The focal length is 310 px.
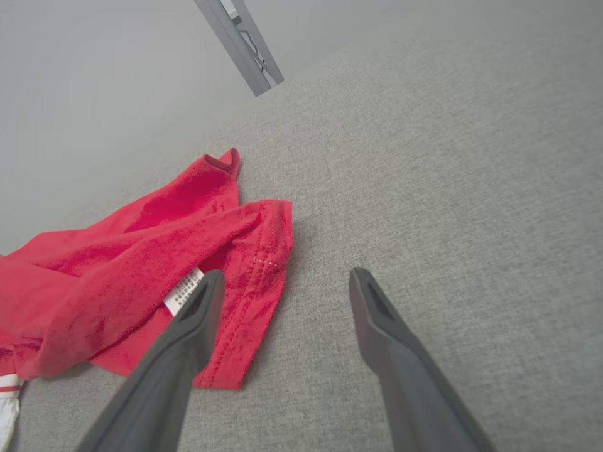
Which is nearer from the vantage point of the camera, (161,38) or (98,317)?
(98,317)

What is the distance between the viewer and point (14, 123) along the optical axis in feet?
1.973

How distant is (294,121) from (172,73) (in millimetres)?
444

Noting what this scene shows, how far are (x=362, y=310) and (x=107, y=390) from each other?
0.154 m

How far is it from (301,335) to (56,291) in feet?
0.580

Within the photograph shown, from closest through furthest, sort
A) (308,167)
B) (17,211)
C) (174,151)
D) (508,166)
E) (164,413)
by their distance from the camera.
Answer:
1. (164,413)
2. (508,166)
3. (308,167)
4. (174,151)
5. (17,211)

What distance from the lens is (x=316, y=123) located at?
9.41 inches

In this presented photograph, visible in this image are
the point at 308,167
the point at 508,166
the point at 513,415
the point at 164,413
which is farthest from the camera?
the point at 308,167

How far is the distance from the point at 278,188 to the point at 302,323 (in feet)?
0.323

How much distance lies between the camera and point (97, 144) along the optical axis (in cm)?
65.7

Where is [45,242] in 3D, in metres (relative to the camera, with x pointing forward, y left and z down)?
(0.267, 0.236, 0.015)

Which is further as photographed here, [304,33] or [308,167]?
[304,33]

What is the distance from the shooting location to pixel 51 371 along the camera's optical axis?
16.6cm

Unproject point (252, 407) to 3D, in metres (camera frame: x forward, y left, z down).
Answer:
(0.121, 0.019, 0.072)

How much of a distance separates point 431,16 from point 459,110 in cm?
17.5

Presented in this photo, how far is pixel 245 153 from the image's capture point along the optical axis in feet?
0.851

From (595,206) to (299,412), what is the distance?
128 mm

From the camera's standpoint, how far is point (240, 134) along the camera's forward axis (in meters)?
0.297

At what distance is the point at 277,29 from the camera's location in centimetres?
54.6

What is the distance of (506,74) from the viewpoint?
178mm

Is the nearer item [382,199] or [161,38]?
[382,199]

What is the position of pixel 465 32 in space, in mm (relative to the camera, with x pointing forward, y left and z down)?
(235, -123, -146)

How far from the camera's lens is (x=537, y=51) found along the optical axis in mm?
181
